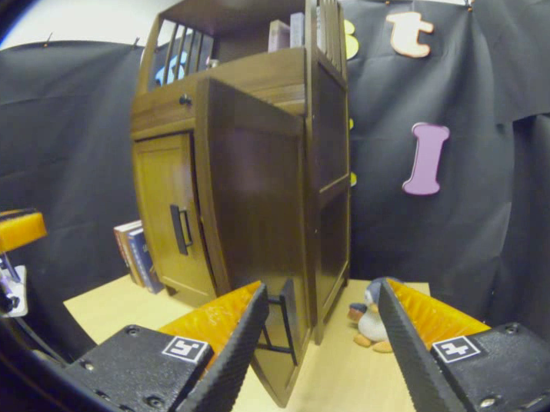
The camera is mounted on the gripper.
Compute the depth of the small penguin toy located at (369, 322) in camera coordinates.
19.5 in
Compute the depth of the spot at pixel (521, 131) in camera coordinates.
17.7 in
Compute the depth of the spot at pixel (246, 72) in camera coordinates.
16.1 in
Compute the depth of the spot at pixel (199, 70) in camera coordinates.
33.2 in
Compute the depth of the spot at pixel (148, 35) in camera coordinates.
21.7 in
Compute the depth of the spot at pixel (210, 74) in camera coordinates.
17.8 in
